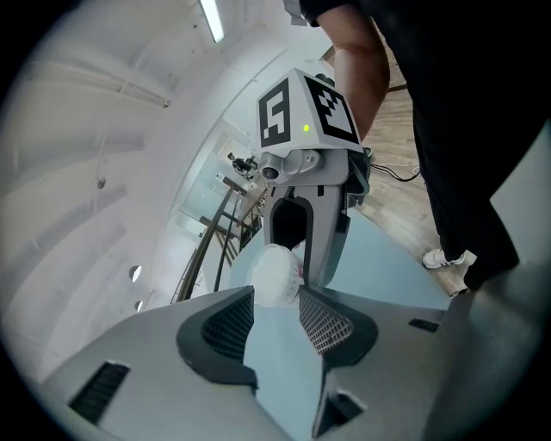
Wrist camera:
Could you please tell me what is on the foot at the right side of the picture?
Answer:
A white shoe
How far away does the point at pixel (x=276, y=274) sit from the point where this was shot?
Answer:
about 120 mm
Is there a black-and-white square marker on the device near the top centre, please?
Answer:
Yes, there are black-and-white square markers on it.
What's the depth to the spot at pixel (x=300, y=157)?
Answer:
about 118 mm
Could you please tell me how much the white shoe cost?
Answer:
Can't tell from the photo
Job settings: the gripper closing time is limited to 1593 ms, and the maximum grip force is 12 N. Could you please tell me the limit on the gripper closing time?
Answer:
The gripper closing time is limited to 1593 ms.
